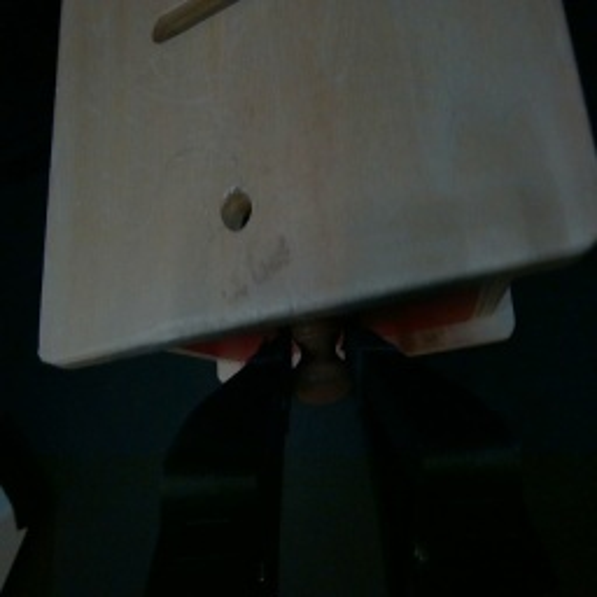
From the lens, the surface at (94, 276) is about 0.104 m away.
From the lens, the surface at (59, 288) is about 0.107 m away.
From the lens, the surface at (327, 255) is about 0.085 m away.
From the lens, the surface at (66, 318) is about 0.105 m away.
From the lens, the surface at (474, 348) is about 0.174 m away.
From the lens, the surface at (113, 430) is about 0.240 m away.
